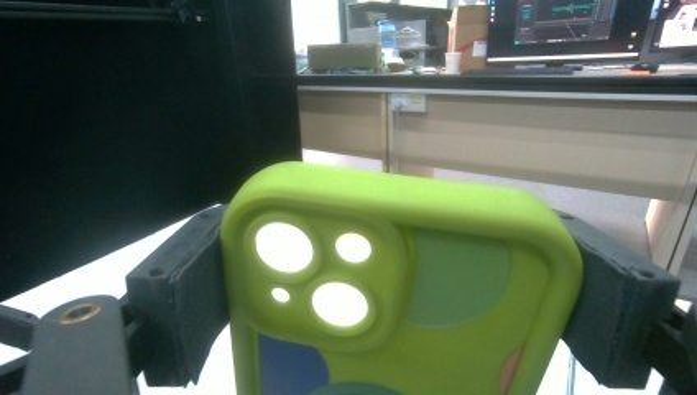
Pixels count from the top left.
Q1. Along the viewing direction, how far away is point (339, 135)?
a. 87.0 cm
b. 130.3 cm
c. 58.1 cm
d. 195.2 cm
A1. d

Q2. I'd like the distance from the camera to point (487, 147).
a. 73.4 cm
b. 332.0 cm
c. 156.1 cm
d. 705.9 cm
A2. c

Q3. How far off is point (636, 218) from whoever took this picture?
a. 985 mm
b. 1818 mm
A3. b

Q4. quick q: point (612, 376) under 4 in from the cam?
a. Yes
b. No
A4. a

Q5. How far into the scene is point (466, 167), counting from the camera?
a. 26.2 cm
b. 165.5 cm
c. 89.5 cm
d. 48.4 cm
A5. b

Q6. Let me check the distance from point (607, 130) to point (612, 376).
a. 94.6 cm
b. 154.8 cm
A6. b

